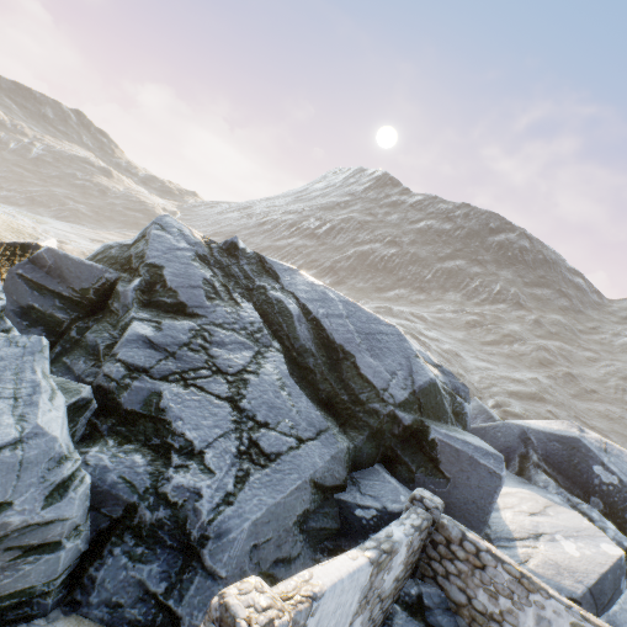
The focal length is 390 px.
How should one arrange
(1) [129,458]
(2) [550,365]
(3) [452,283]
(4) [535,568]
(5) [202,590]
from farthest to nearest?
1. (3) [452,283]
2. (2) [550,365]
3. (4) [535,568]
4. (1) [129,458]
5. (5) [202,590]

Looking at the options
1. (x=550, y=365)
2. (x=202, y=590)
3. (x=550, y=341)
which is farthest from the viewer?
(x=550, y=341)

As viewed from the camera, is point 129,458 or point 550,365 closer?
point 129,458

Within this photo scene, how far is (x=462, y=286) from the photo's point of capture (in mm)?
76554

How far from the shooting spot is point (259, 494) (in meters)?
8.15

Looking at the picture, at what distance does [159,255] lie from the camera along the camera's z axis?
13.2 meters

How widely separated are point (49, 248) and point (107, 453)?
8185 mm

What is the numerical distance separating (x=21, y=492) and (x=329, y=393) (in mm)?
7732

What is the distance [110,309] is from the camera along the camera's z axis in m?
12.8

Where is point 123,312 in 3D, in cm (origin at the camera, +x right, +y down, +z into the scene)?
(-561, -7, 1211)

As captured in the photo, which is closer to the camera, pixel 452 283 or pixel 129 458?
pixel 129 458

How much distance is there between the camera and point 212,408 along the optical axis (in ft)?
30.6

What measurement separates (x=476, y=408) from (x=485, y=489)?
11.1 m

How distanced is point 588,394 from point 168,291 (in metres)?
51.2

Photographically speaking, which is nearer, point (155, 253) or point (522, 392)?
point (155, 253)

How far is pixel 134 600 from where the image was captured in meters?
7.40

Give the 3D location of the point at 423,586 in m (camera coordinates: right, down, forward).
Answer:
(2.40, 5.89, 8.86)

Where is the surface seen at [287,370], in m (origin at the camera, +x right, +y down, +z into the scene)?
(-0.70, 1.56, 11.23)

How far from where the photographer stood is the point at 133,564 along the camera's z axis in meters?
7.62

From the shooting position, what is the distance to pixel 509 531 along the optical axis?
11.4 m

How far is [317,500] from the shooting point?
954 centimetres

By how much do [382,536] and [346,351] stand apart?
6.14 metres

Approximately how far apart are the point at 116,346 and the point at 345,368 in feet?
21.4
